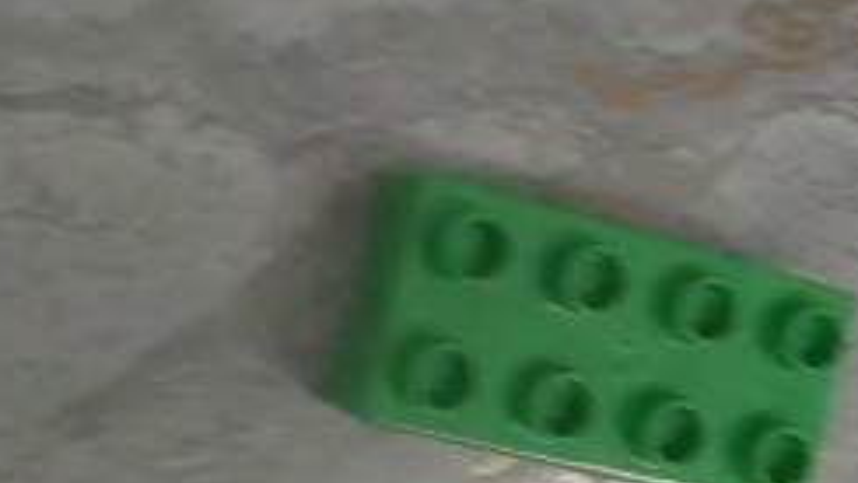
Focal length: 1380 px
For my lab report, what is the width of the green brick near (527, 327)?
1.2 in
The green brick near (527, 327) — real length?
2.5 in
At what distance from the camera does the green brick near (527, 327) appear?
6.7 in
